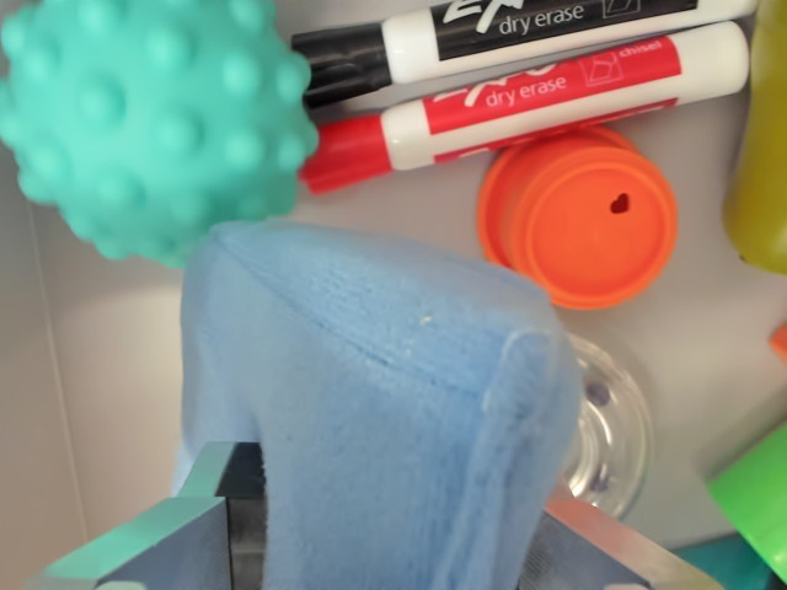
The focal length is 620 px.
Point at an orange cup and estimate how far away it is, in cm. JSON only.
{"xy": [578, 214], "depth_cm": 15.2}
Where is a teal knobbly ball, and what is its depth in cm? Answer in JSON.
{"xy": [154, 119], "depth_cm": 11.7}
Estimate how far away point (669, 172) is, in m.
0.180
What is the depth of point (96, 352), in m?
0.182
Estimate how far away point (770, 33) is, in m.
0.143
